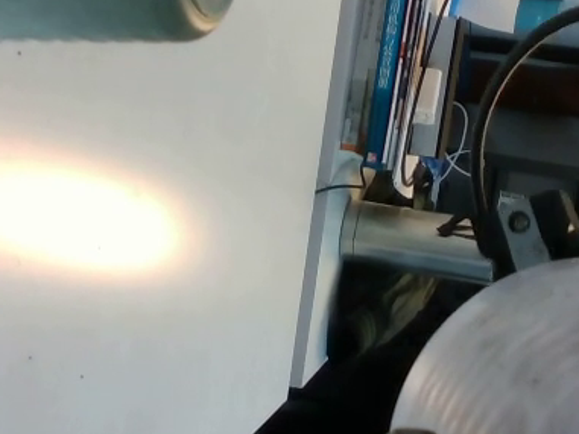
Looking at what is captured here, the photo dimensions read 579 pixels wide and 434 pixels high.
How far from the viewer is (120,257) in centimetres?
47.5

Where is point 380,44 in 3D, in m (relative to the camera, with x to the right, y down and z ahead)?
(0.077, -0.145, 0.782)

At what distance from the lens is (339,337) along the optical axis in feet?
3.061

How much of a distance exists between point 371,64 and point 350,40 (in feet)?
0.091

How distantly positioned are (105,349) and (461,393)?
0.366 m

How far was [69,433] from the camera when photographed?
45.1cm

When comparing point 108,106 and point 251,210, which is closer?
point 108,106

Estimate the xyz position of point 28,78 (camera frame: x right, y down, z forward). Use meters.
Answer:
(-0.104, -0.055, 0.379)

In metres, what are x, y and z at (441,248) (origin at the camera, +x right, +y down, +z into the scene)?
(0.142, 0.029, 0.852)

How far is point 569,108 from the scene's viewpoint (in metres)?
1.553

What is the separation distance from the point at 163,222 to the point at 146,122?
0.063 meters

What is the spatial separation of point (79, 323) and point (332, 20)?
424 millimetres

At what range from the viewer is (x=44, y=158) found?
1.301 feet

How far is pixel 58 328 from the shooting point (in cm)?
42.5

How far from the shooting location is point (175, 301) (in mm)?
552

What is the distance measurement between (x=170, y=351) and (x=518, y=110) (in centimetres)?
115.9

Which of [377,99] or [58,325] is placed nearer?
[58,325]

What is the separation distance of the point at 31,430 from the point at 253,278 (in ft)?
0.963

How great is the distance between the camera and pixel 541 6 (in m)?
1.186

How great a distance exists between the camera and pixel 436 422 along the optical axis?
131mm

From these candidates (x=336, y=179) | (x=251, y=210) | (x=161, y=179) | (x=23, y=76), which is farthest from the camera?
(x=336, y=179)

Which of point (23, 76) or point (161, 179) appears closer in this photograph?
point (23, 76)

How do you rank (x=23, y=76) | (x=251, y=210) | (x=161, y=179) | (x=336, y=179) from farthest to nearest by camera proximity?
(x=336, y=179) > (x=251, y=210) > (x=161, y=179) > (x=23, y=76)
